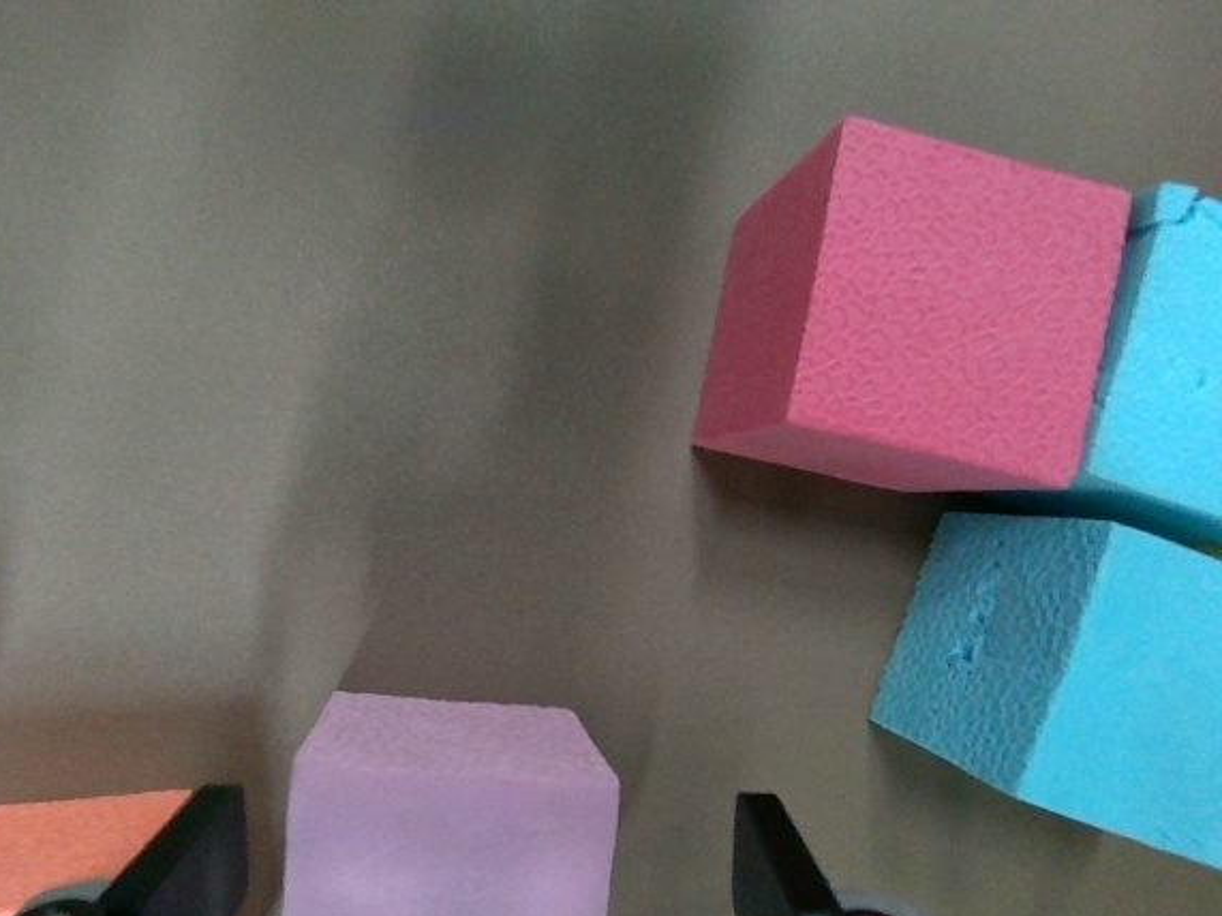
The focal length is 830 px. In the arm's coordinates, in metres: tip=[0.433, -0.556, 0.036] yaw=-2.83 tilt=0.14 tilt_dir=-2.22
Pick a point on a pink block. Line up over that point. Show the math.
Pink block: pixel (452, 865)
Where the gripper would land: (491, 836)
Offset right in the image ≈ -0.007 m
Offset up in the image ≈ 0.000 m
Image right, in the arm's axes = (cos(yaw), sin(yaw)) = (cos(-2.83), sin(-2.83)) = (-0.952, -0.307)
Image up, in the arm's axes = (-sin(yaw), cos(yaw)) = (0.307, -0.952)
Move = offset right * image right + offset up * image up = -0.007 * (-0.952, -0.307) + 0.000 * (0.307, -0.952) = (0.007, 0.002) m
Goal = tip + move = (0.433, -0.556) + (0.007, 0.002) = (0.440, -0.554) m
Length of the move = sqrt(0.007^2 + 0.002^2) = 0.007 m
Lined up already (within 0.02 m)? 0.007 < 0.02, so yes
